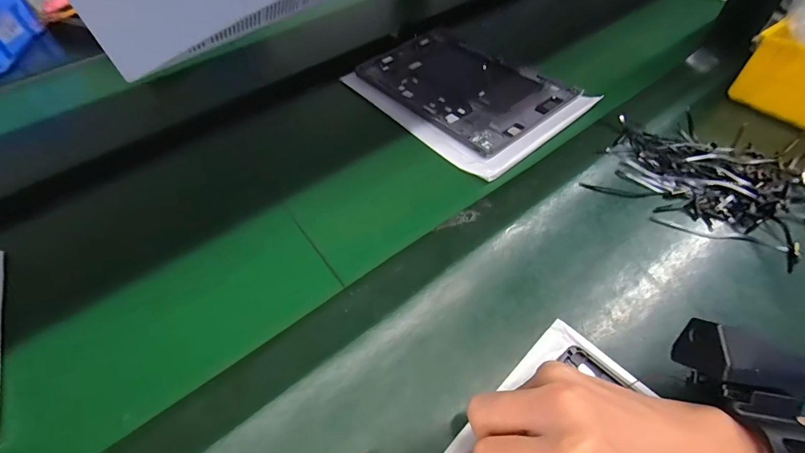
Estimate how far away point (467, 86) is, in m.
0.470
